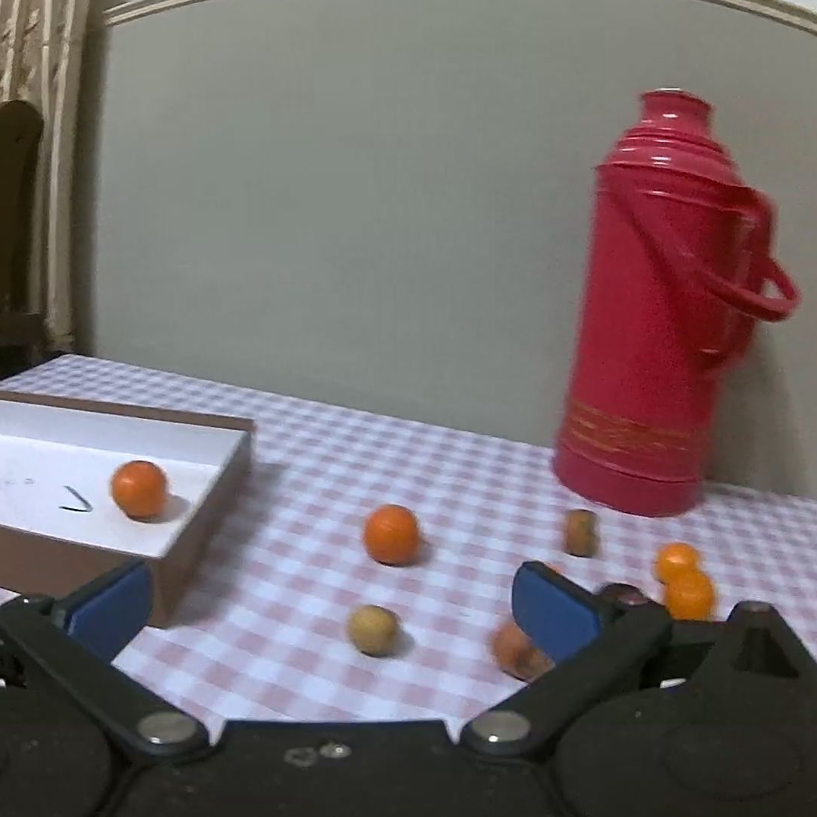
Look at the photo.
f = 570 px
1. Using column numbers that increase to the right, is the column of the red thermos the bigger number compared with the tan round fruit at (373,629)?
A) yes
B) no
A
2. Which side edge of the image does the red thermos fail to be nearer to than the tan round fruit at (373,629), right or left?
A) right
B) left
B
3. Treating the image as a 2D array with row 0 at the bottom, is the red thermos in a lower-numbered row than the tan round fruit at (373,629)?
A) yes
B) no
B
